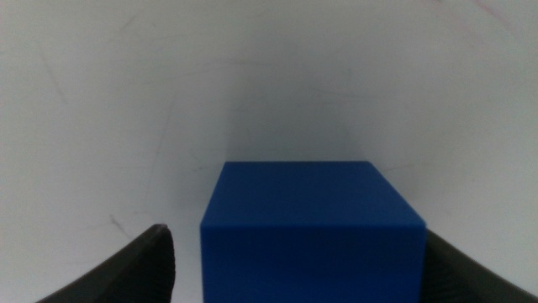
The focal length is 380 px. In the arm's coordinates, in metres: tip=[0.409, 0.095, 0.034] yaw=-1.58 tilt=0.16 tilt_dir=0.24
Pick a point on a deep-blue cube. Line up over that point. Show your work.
Deep-blue cube: at (313, 231)
Going straight down, the gripper lands at: (290, 252)
Offset right in the picture: about 0.006 m
Offset up in the picture: about 0.015 m
Picture right, in the arm's axes = (cos(yaw), sin(yaw)) = (cos(-1.58), sin(-1.58)) = (-0.009, -1.000)
Picture up, in the arm's axes = (-sin(yaw), cos(yaw)) = (1.000, -0.009)
Move = offset right * picture right + offset up * picture up = 0.006 * (-0.009, -1.000) + 0.015 * (1.000, -0.009) = (0.015, -0.006) m
Target = tip + move = (0.409, 0.095) + (0.015, -0.006) = (0.424, 0.089) m
Length of the move = sqrt(0.015^2 + (-0.006)^2) = 0.016 m
Already lined up (within 0.02 m)? 0.016 < 0.02, so yes
